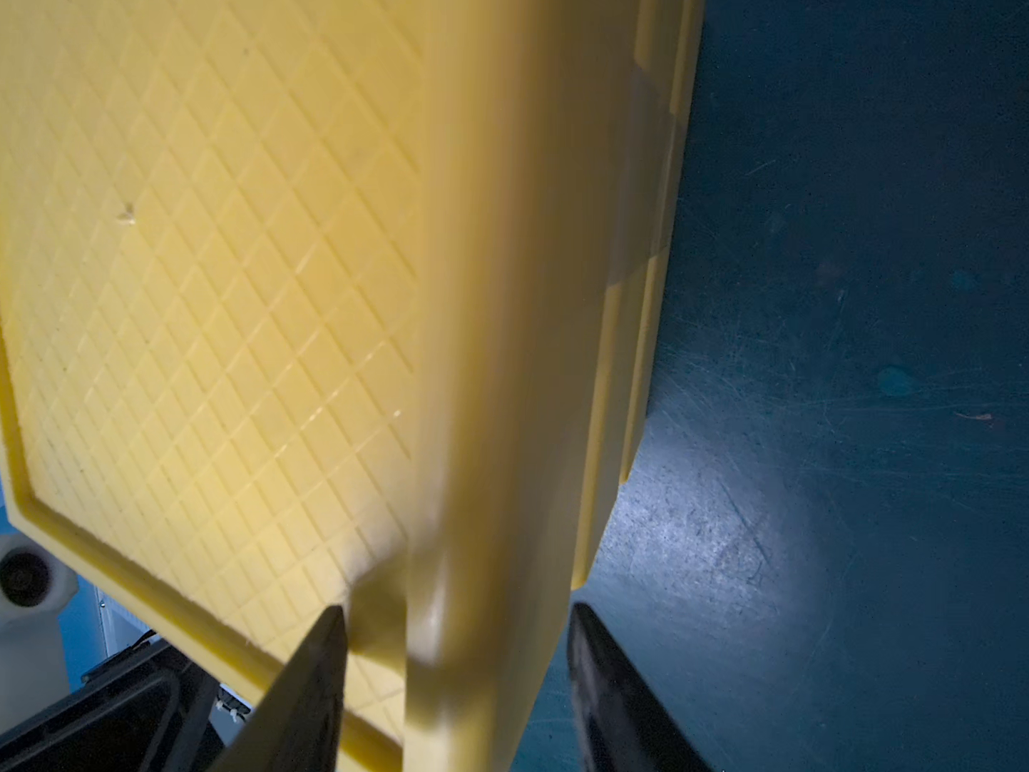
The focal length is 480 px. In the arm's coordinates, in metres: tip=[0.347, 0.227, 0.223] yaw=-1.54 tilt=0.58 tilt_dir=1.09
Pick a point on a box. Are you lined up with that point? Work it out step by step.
Box: pixel (207, 261)
Where the gripper would land: (446, 648)
Gap right in the picture ~ -0.045 m
Gap up in the picture ~ 0.070 m
Picture right, in the arm's axes = (cos(yaw), sin(yaw)) = (cos(-1.54), sin(-1.54)) = (0.031, -1.000)
Picture up, in the arm's axes = (-sin(yaw), cos(yaw)) = (1.000, 0.031)
Move = gap right * picture right + gap up * picture up = -0.045 * (0.031, -1.000) + 0.070 * (1.000, 0.031) = (0.069, 0.047) m
Goal = tip + move = (0.347, 0.227) + (0.069, 0.047) = (0.416, 0.274) m
Length of the move = sqrt(0.069**2 + 0.047**2) = 0.083 m
Lined up (within 0.02 m)? 0.083 >= 0.02, so no
